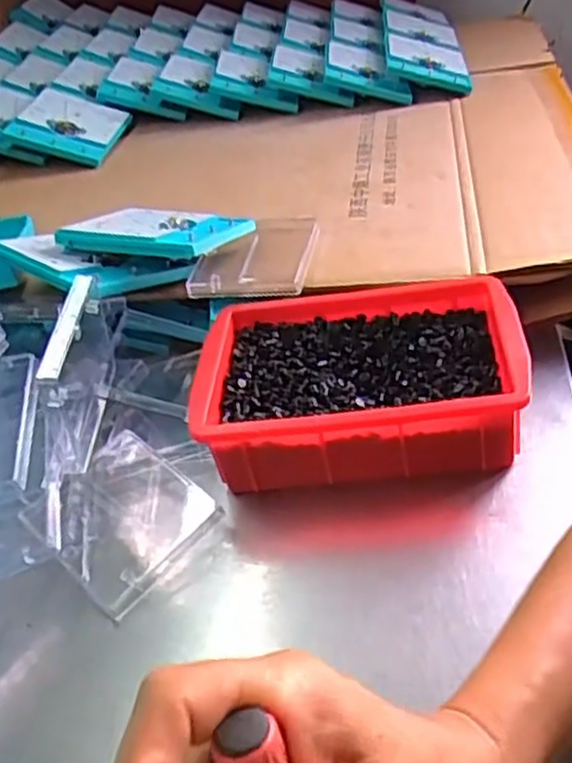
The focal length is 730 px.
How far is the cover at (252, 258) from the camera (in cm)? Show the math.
Opposite edges: (188, 296), (315, 219)
Actual span ≈ 11.5 cm
Span in the image = √((315 - 188)² + (296 - 219)²) = 149 px
Depth = focal length × actual span / span in the image = 730 × 11.5 / 149 = 56.3 cm
